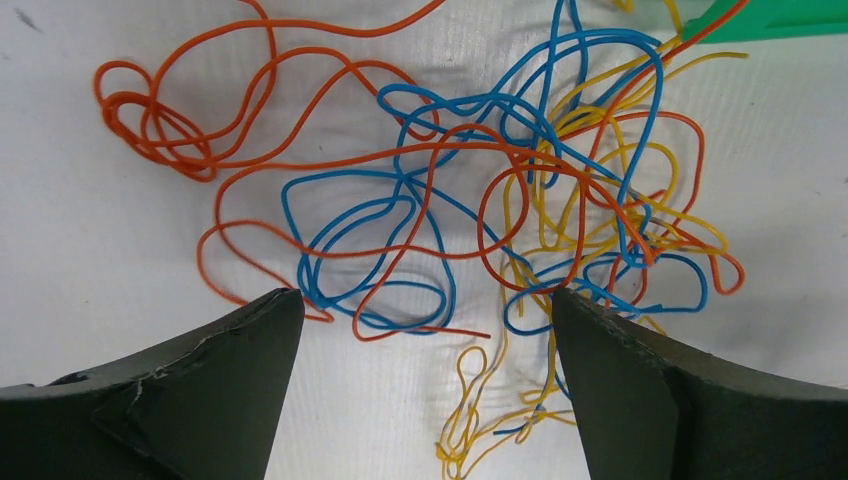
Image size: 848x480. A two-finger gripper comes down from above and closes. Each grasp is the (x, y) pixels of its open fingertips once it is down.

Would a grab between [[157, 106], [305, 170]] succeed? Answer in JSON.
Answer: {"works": false, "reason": "finger_hits_object"}

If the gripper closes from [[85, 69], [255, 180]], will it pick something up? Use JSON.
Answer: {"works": true}

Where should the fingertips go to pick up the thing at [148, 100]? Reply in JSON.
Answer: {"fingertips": [[65, 80], [270, 180]]}

